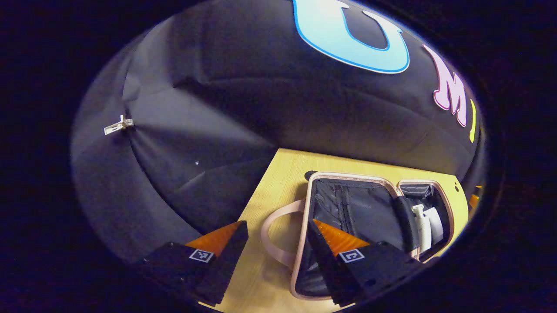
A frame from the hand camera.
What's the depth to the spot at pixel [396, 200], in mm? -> 238 millimeters.
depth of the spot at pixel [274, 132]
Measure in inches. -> 17.5 inches.
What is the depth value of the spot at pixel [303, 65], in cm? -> 22.6 centimeters.
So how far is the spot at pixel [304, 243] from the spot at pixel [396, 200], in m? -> 0.250 meters.
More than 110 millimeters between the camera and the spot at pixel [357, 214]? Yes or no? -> Yes.
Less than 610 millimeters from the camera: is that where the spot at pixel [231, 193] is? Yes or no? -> Yes.
